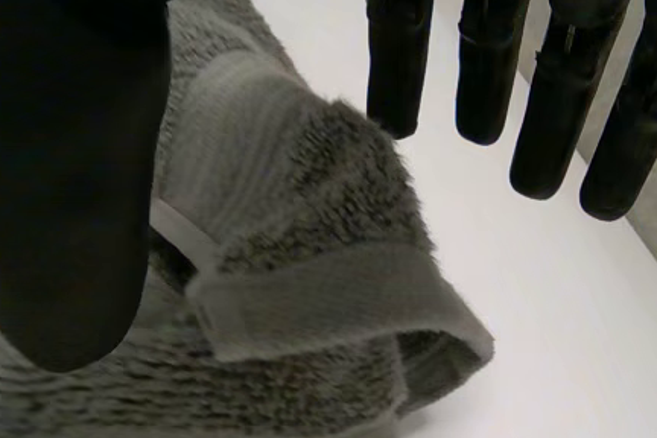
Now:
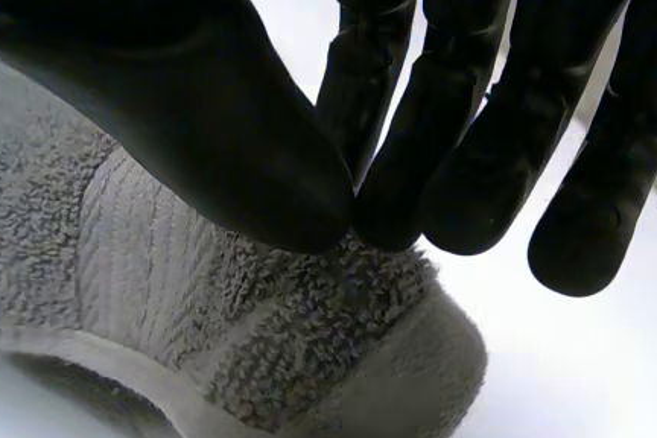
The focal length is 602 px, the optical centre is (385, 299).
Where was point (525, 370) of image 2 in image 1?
[535, 331]
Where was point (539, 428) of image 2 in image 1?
[544, 386]
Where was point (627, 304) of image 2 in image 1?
[613, 307]
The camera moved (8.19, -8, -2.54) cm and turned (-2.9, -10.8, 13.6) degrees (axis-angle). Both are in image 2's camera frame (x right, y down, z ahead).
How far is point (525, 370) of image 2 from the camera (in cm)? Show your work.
Same point in image 1: (535, 331)
Lens distortion: small
With the camera's turn undone = (535, 331) rotated by (2.9, 10.8, -13.6) degrees = (662, 249)
Parallax in x = 662 - 525 = 137 px
Pixels from centre = 662 - 385 = 277 px
Depth = (focal length × move right - pixels from centre × move ahead) / parallax = (602 × 8.19 - 277 × (-2.54)) / 137 = (4930.38 - (-703.58)) / 137 = 5633.96 / 137 = 41.1 cm
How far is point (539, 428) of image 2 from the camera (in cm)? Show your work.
Same point in image 1: (544, 386)
Lens distortion: small
With the camera's turn undone = (544, 386) rotated by (2.9, 10.8, -13.6) degrees = (685, 304)
Parallax in x = 685 - 539 = 146 px
Pixels from centre = 685 - 385 = 300 px
Depth = (focal length × move right - pixels from centre × move ahead) / parallax = (602 × 8.19 - 300 × (-2.54)) / 146 = (4930.38 - (-762)) / 146 = 5692.38 / 146 = 39.0 cm
